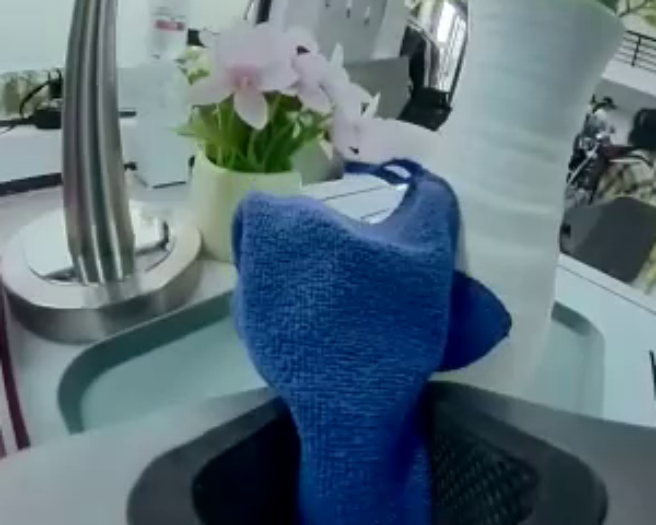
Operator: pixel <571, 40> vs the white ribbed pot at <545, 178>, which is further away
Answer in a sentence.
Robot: In this photo, of pixel <571, 40> and the white ribbed pot at <545, 178>, the more distant one is the white ribbed pot at <545, 178>.
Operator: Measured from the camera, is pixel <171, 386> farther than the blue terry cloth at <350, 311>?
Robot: Yes
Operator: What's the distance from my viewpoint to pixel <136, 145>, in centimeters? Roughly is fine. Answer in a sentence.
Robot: In camera coordinates, pixel <136, 145> has a depth of 209 cm.
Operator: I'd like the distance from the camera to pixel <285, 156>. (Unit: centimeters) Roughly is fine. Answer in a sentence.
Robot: From where the picture was taken, pixel <285, 156> is about 27 cm away.
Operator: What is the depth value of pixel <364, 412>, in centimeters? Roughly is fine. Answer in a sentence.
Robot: The camera sees pixel <364, 412> at a depth of 7 cm.
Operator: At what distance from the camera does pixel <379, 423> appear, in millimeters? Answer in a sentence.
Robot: Relative to the camera, pixel <379, 423> sits at a depth of 73 mm.
